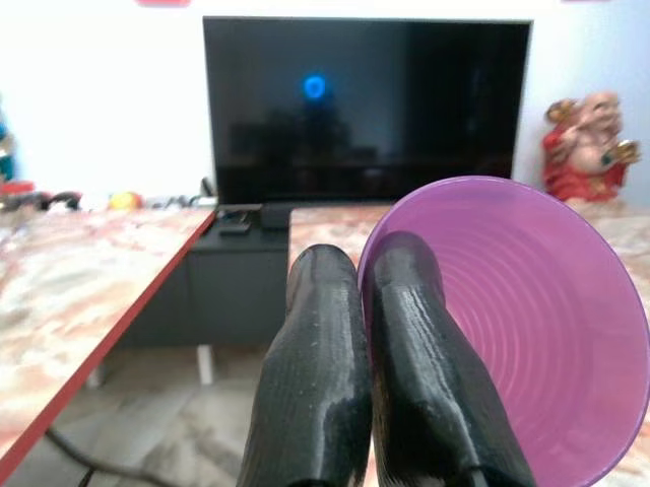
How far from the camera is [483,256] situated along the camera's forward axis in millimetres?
131

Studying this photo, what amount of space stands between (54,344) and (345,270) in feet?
1.414

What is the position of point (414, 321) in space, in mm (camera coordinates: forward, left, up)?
(67, -14, -13)

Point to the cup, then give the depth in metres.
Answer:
(547, 335), 0.122 metres

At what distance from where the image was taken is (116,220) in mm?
869

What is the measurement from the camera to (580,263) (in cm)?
11.4

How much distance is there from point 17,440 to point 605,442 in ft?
1.161

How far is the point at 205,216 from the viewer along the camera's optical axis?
89.5 centimetres

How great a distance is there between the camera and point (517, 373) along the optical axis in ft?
0.411

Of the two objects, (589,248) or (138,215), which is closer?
(589,248)

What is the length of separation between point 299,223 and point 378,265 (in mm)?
782

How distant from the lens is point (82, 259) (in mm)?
633

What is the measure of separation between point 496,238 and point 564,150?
1462 mm

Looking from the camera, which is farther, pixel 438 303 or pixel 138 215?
pixel 138 215

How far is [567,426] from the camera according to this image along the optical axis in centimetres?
10.2

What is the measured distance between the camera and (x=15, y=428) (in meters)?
0.291

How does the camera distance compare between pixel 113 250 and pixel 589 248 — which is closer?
pixel 589 248

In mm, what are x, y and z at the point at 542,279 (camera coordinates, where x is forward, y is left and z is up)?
(123, -64, -12)
